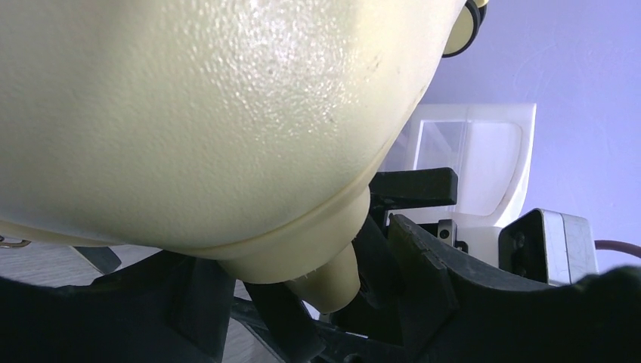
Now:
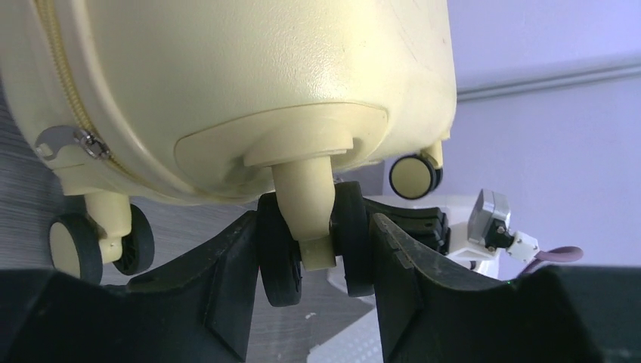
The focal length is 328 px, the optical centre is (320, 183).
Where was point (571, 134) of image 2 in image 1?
out of view
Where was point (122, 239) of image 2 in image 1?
out of view
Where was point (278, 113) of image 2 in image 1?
moved
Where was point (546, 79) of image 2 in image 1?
out of view
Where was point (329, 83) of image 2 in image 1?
moved
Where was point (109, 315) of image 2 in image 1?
on the gripper
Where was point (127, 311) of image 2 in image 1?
on the gripper
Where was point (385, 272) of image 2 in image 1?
on the gripper
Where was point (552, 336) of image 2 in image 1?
on the gripper
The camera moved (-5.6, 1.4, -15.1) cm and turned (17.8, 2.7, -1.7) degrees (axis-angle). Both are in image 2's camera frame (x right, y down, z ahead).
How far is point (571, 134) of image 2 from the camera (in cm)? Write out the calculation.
Match in image 1: out of view, so can't triangulate
Estimated depth ≈ 71.2 cm
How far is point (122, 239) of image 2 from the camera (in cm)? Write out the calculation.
Match in image 1: out of view, so can't triangulate
Estimated depth ≈ 24.9 cm
